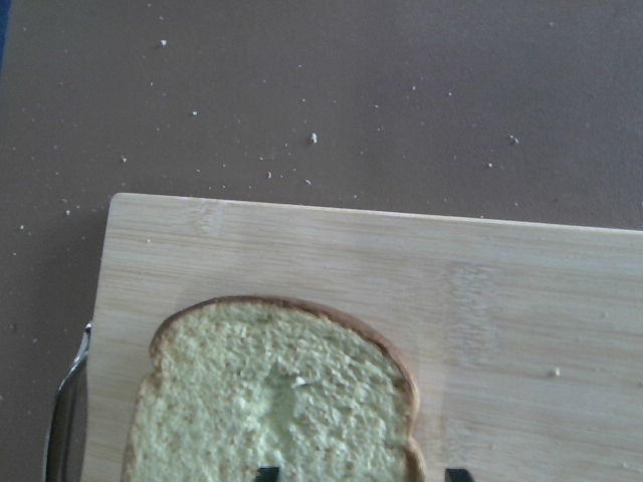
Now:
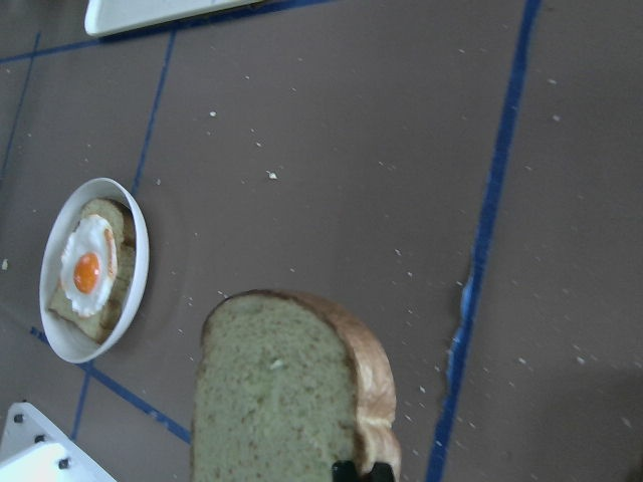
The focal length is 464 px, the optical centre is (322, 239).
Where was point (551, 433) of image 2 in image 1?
[51, 294]
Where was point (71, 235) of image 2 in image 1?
out of view
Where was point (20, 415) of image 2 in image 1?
out of view
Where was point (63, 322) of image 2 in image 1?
out of view
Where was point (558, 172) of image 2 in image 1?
[50, 30]
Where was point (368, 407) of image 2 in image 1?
moved
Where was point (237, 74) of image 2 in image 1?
out of view
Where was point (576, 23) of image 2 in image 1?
out of view
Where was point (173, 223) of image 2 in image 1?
out of view
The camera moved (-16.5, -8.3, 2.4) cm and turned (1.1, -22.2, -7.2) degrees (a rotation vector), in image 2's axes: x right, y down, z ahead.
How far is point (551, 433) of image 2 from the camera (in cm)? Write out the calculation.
Same point in image 1: (51, 294)
Lens distortion: small
With the camera's turn undone = (51, 294) rotated by (-1.1, 22.2, 7.2) degrees = (251, 276)
Shift in x = 251 − 551 = -300 px
Pixels from centre = 251 − 322 = -71 px
Depth = (focal length × move right − pixels from centre × move ahead) / shift = (464 × (-16.5) − (-71) × 2.4) / (-300) = (-7656 − (-170.4)) / (-300) = -7485.6 / (-300) = 25.0 cm
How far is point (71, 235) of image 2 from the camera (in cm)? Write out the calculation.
Same point in image 1: out of view, so can't triangulate
Depth by eye ≈ 51.5 cm
